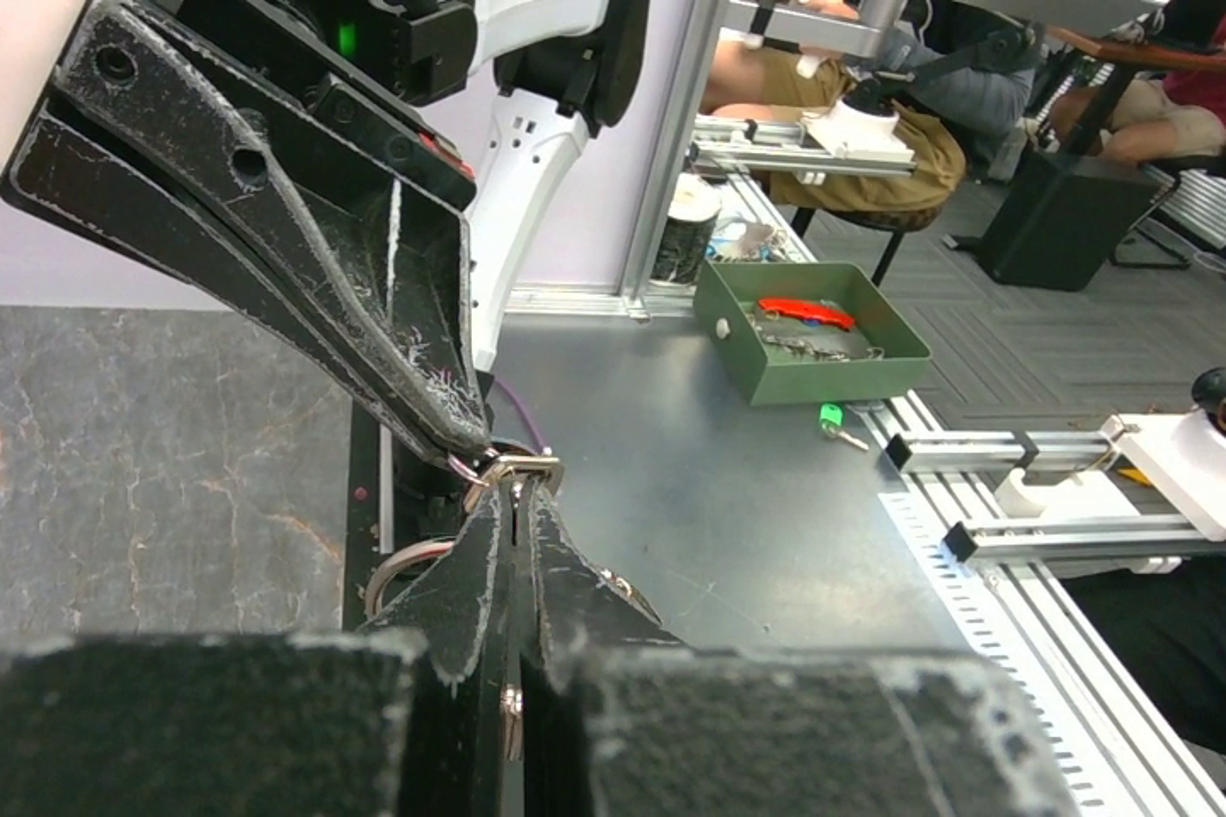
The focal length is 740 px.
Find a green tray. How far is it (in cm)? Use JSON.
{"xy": [777, 375], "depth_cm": 74.4}
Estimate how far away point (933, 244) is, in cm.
299.7
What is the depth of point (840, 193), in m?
1.37
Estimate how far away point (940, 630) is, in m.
0.59
